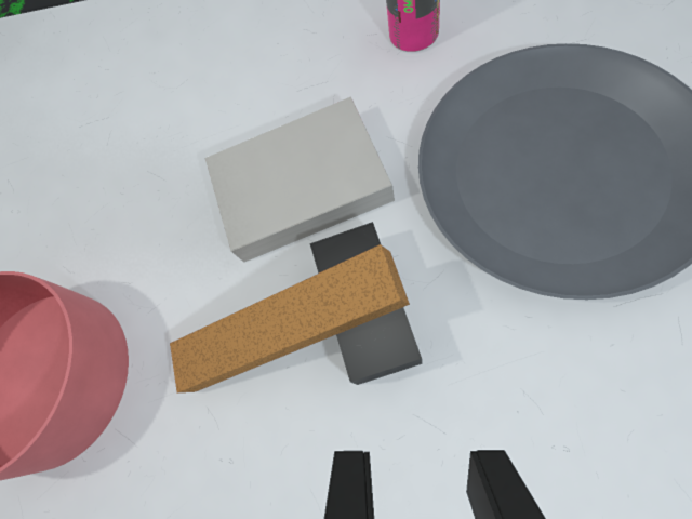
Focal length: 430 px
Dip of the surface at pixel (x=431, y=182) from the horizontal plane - 32°
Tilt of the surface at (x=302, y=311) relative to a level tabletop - 16°
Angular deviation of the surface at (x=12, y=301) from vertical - 3°
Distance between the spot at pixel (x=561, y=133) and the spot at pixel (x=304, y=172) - 24 centimetres
